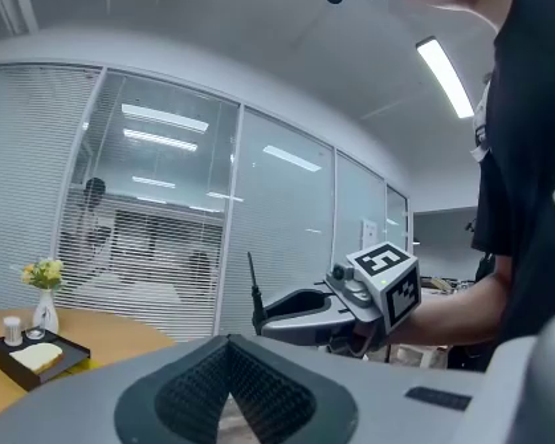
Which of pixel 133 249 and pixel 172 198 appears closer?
pixel 133 249

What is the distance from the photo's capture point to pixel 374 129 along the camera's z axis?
9.257 feet

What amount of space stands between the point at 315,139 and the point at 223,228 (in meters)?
1.349

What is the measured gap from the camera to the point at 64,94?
28.98 inches

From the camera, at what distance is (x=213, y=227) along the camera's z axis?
1.303 metres

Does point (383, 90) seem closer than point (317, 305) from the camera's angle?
No

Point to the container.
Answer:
(39, 359)

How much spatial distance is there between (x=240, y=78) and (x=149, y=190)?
1301mm

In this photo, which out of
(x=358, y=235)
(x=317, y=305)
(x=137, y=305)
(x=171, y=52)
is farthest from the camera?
(x=358, y=235)

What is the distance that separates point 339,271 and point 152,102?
5.143 ft

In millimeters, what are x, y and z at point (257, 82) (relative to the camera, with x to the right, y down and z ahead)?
(-123, -1304, 1682)

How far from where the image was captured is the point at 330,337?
0.707 ft

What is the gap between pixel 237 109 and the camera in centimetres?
151.5

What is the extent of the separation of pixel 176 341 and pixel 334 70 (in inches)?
122.49

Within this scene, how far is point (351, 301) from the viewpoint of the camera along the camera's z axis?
0.229 meters

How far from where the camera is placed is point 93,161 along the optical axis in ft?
2.867

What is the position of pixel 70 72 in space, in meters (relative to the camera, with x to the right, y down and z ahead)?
(-1.381, -1.154, 0.749)

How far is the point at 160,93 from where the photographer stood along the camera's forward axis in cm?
115.8
